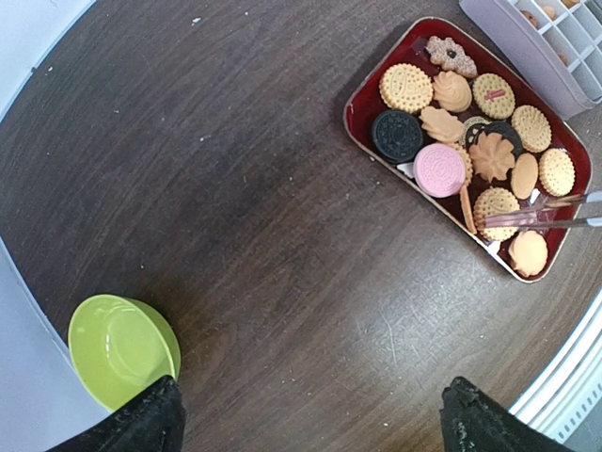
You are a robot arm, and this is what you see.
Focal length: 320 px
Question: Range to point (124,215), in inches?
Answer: 10.6

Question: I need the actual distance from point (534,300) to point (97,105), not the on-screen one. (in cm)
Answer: 50.0

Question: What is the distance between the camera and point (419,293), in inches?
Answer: 10.3

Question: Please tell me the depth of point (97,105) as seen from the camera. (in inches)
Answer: 10.7

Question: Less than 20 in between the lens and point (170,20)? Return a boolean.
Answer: True

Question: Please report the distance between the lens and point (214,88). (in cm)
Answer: 26.7

